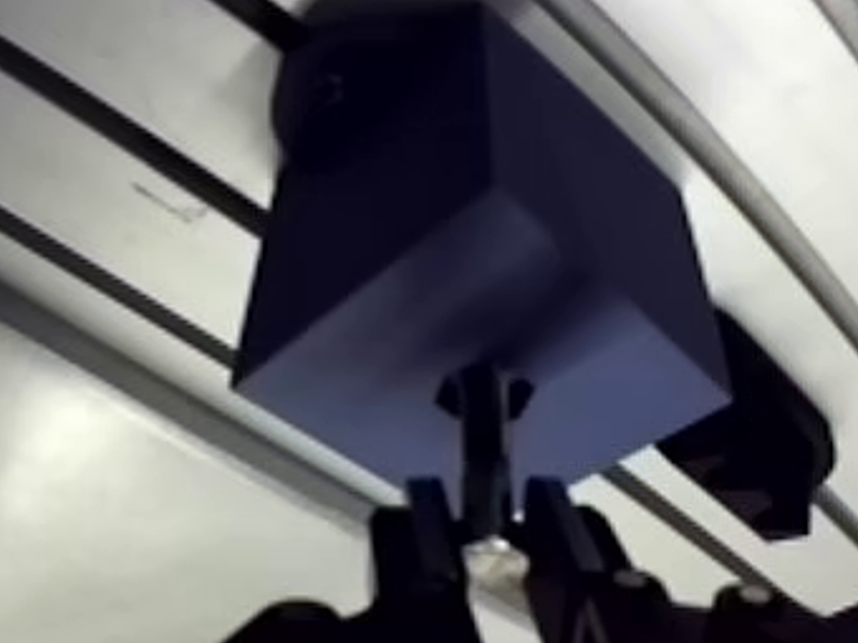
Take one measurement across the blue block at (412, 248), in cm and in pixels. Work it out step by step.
True span ≈ 10.0 cm
Edge pixels: (258, 258), (689, 231)
Span in the image = √((689 - 258)² + (258 - 231)²) = 432 px
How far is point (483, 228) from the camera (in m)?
0.161
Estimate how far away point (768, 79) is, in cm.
20.0
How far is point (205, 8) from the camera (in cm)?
20.6
